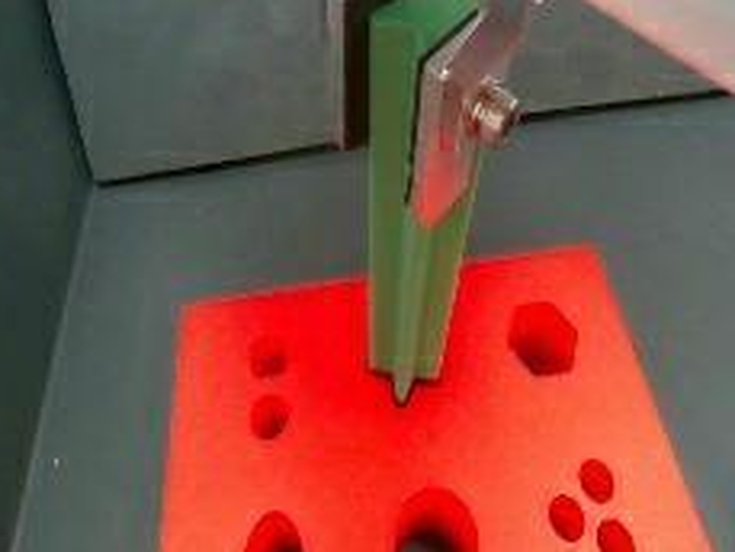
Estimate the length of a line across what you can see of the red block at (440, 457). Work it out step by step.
Real size: about 22.7 cm
Edges: (171, 457), (672, 457)
Apparent size = 672 - 171 = 501 px
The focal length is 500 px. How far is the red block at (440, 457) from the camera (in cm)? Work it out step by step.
Distance = focal length * real size / apparent size = 500 * 22.7 / 501 = 22.7 cm
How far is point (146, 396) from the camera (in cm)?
30.1
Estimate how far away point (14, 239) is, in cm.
30.4
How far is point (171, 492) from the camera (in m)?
0.224
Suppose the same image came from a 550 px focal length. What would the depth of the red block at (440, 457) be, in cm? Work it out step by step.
Distance = focal length * real size / apparent size = 550 * 22.7 / 501 = 24.9 cm
